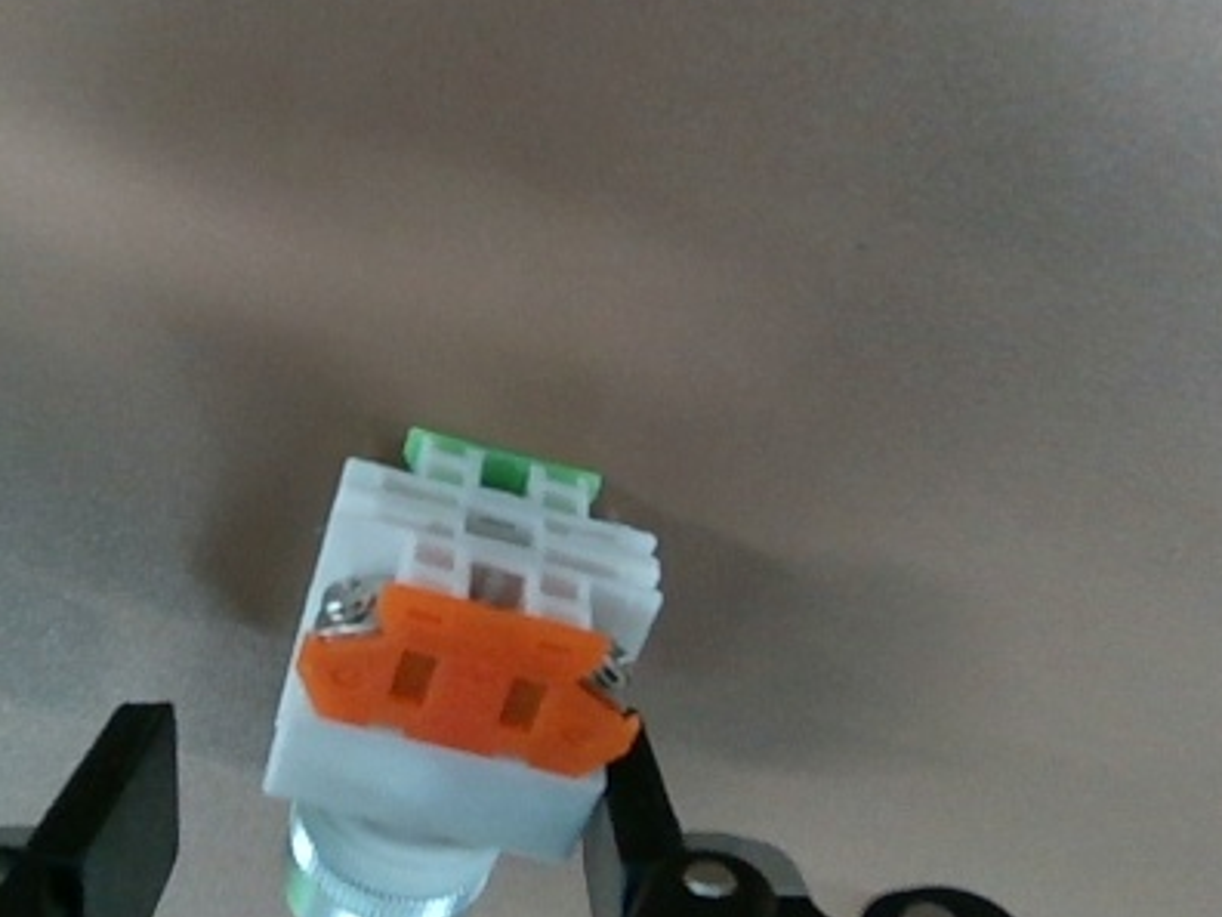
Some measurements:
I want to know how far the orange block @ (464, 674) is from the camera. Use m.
About 0.121 meters from the camera.

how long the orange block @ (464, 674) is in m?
0.035 meters.

